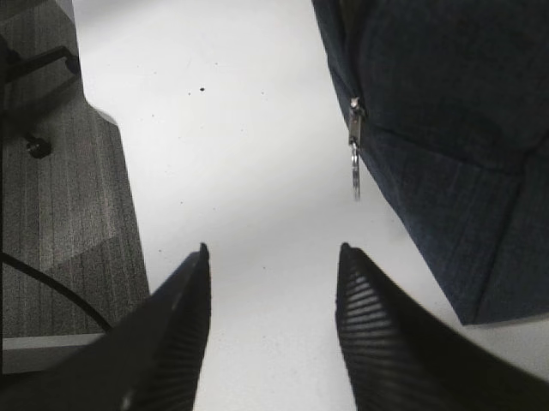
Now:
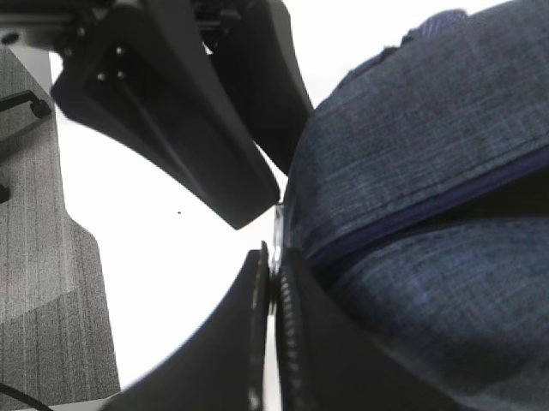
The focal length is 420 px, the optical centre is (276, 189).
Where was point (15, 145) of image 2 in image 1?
[53, 101]
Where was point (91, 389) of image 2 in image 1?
hidden
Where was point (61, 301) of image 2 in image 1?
[104, 246]
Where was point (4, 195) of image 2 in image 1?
[46, 149]
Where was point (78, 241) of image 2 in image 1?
[117, 190]
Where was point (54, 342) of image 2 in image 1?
[99, 284]
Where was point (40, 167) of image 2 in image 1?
[78, 121]
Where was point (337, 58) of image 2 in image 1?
out of view
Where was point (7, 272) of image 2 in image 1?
[52, 221]
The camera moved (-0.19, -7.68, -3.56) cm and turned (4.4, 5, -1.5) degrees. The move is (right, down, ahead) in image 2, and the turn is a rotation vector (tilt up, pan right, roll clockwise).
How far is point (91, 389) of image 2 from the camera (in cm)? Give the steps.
Match in image 1: hidden, so can't triangulate
Depth by eye ≈ 110.6 cm
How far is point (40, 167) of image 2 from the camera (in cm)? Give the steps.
Match in image 1: (78, 121)
Lens distortion: small
Without the rotation = (78, 121) rotated by (-4.4, -5, 1.5) degrees = (35, 146)
Shift in y = 146 − 167 = -21 px
Pixels from centre = 146 − 189 = -43 px
Depth = (focal length × move down − pixels from centre × move ahead) ÷ shift = (420 × (-7.68) − (-43) × (-3.56)) ÷ (-21) = (-3225.6 − 153.08) ÷ (-21) = -3378.68 ÷ (-21) = 160.9 cm
